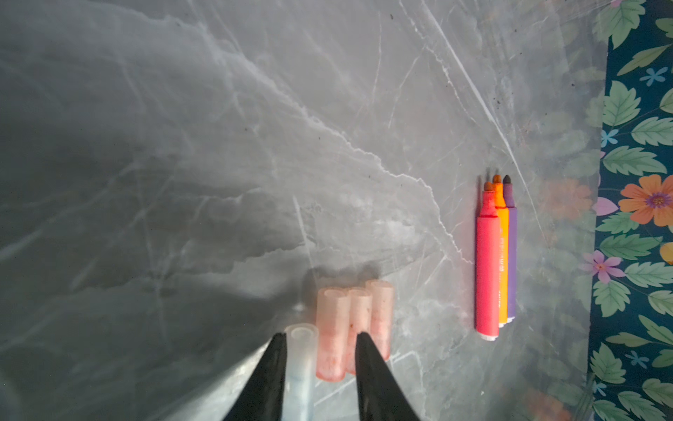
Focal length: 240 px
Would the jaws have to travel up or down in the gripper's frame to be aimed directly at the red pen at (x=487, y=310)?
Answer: down
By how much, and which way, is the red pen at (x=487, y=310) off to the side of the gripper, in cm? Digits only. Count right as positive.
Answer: 13.9
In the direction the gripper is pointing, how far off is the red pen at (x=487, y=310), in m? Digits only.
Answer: 0.077
